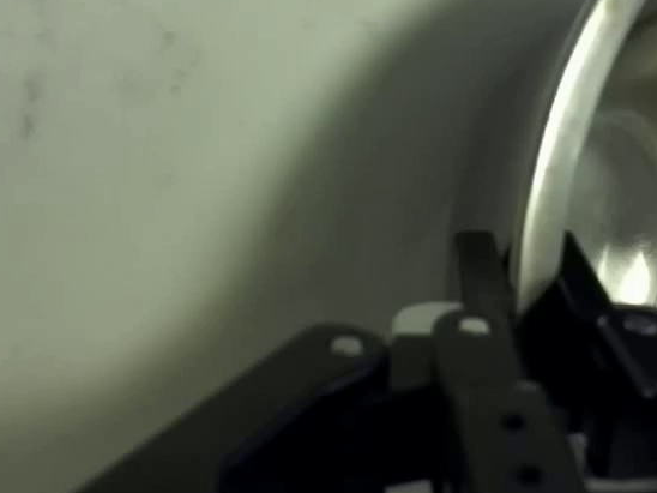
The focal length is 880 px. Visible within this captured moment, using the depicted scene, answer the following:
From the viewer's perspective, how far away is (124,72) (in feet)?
0.546

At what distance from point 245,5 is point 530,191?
7.1 centimetres

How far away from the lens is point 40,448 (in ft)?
0.624

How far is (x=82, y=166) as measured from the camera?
0.555 ft

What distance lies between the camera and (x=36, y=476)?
19.3 cm

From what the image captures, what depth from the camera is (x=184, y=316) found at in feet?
0.648

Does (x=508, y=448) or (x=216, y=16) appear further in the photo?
(x=216, y=16)

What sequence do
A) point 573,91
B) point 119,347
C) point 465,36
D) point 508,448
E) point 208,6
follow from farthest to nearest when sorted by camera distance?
point 465,36 → point 119,347 → point 208,6 → point 573,91 → point 508,448

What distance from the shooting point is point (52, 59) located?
15.8cm

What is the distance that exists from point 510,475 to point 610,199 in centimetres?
15.5

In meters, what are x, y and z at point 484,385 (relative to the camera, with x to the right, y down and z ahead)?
(0.019, 0.017, 0.108)

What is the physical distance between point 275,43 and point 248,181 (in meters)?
0.031

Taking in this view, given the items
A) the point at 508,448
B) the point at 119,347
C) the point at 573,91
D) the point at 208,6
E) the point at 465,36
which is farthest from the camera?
the point at 465,36

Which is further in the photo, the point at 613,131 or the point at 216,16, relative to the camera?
the point at 613,131

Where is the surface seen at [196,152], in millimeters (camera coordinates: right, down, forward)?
(-27, -19, 182)

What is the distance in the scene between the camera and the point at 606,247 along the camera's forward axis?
0.766 ft

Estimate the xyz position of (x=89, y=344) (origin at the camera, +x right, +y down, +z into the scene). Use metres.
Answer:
(-0.050, 0.020, 0.187)

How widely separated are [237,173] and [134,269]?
30 mm

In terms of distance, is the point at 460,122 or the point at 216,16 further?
the point at 460,122

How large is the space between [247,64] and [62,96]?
3.9cm

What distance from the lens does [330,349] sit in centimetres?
12.1

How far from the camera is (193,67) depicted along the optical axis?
17.4 cm

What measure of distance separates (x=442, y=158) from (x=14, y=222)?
107 millimetres
